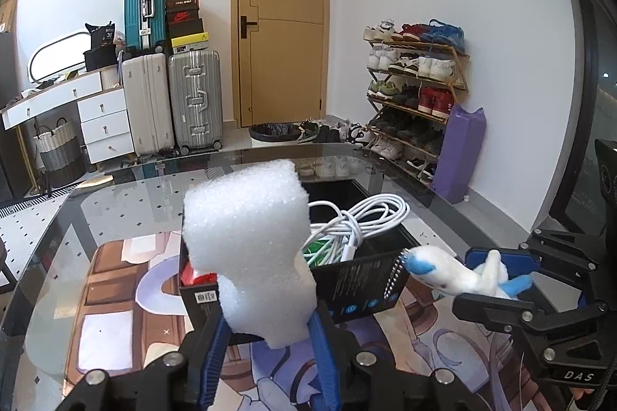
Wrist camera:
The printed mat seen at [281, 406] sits sixteen centimetres from the camera.
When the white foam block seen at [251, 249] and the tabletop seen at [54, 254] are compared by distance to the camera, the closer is the white foam block.
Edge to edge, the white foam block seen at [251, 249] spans four centimetres.
